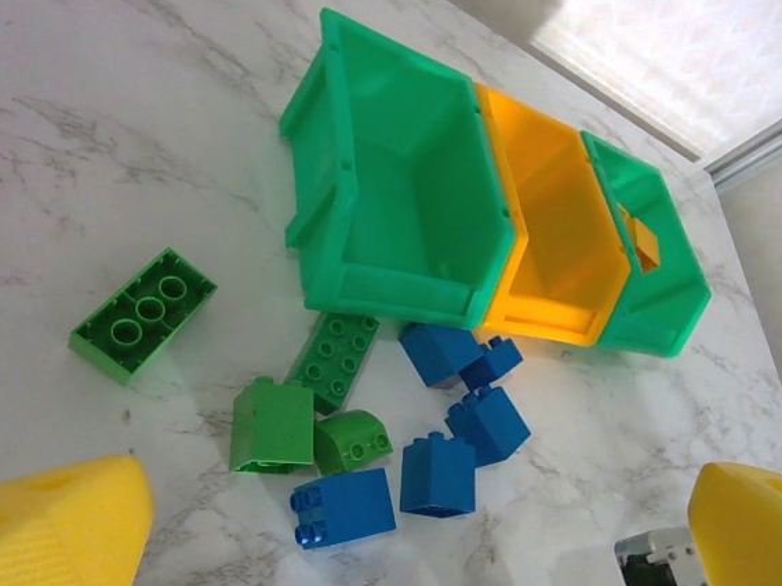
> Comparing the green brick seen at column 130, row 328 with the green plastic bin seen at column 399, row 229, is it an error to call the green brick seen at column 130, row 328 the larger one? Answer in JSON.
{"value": "yes"}
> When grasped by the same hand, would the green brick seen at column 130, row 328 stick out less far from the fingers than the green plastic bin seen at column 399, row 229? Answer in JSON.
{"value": "yes"}
